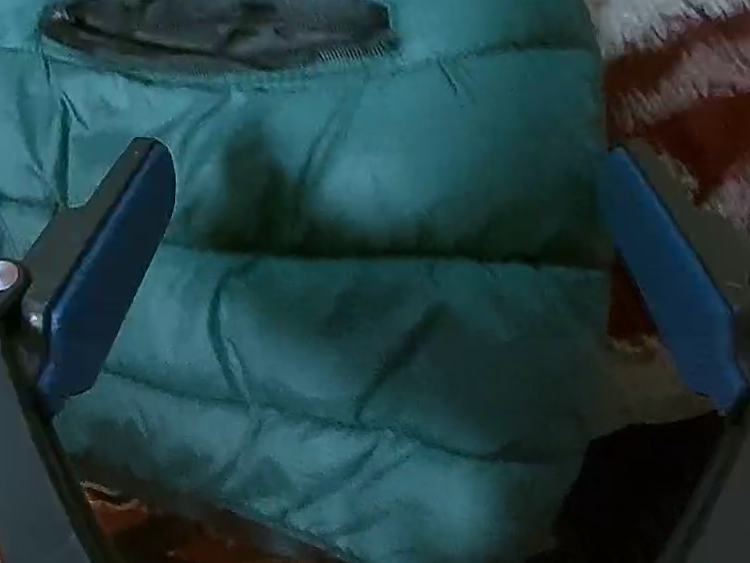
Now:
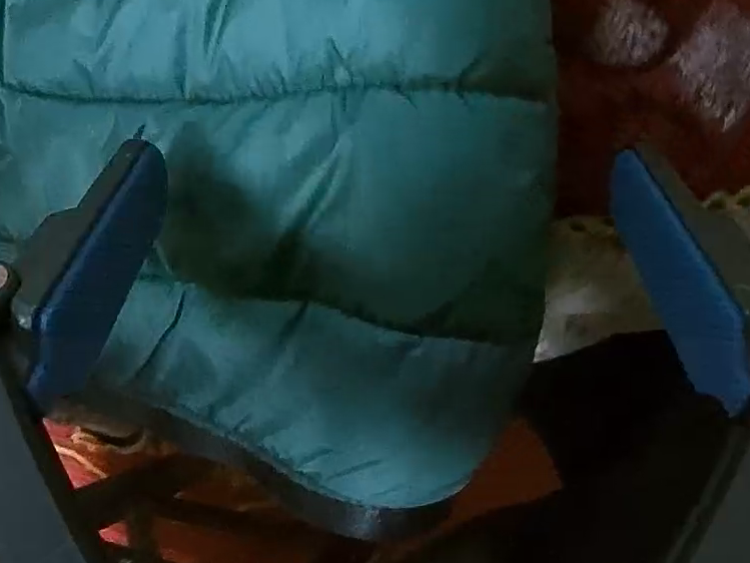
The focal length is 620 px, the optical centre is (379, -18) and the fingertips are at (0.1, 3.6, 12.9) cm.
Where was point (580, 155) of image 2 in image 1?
[625, 296]
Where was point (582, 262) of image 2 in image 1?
[621, 376]
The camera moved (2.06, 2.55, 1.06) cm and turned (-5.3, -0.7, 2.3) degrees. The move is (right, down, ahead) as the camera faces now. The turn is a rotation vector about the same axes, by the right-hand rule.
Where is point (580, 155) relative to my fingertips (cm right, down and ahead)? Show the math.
In image 1: (625, 296)
Lens distortion: too large to triangulate
Estimated depth ~ 13.9 cm
Right of the camera ~ 4.8 cm
Down from the camera ~ 4.2 cm
From the fingertips = (right, down, depth) - fingertips = (4.8, 4.2, 13.9) - (0.1, 3.6, 12.9) = (4.7, 0.6, 1.0) cm
Would the fingertips close on that exact spot? maybe
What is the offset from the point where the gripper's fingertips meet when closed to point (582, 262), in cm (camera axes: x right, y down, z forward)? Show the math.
In image 1: (621, 376)
Lens distortion: too large to triangulate
Estimated depth ~ 14.0 cm
Right of the camera ~ 5.1 cm
Down from the camera ~ 7.1 cm
From the fingertips = (right, down, depth) - fingertips = (5.1, 7.1, 14.0) - (0.1, 3.6, 12.9) = (5.0, 3.5, 1.1) cm
Would the fingertips close on that exact spot? no
